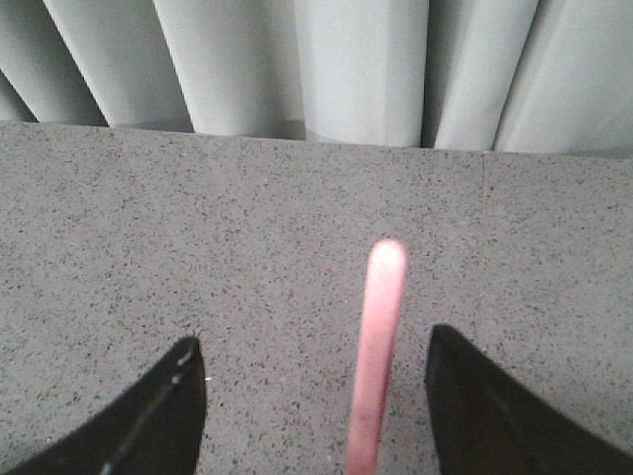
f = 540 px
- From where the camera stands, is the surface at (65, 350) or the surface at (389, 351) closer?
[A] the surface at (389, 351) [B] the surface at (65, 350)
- A
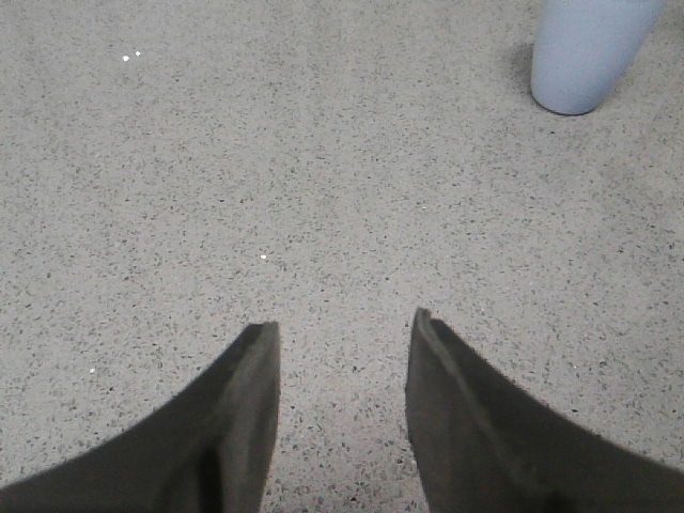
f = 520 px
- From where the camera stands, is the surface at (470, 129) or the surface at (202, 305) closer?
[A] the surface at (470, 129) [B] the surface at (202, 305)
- B
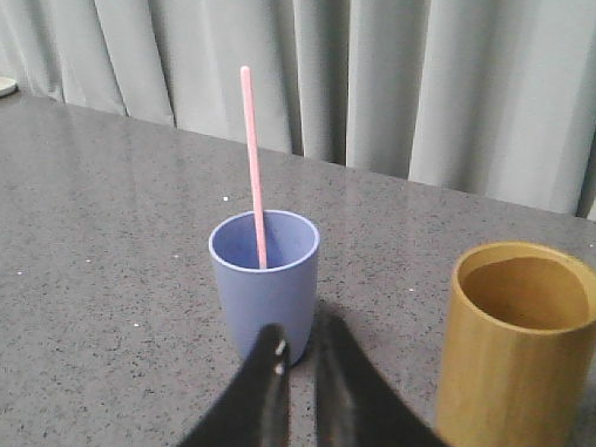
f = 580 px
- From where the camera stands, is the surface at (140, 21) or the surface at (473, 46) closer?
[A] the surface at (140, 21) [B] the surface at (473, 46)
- B
